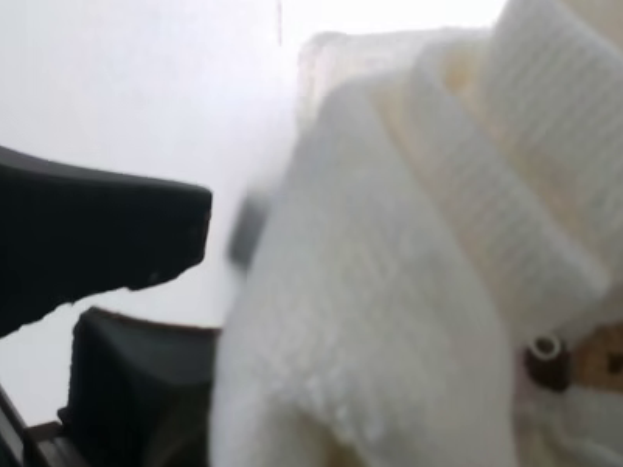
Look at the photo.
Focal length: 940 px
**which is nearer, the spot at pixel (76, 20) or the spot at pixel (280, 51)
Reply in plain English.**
The spot at pixel (280, 51), I think.

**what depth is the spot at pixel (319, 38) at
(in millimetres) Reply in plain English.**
Around 203 millimeters.

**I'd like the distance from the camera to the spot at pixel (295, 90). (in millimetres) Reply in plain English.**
214 millimeters.

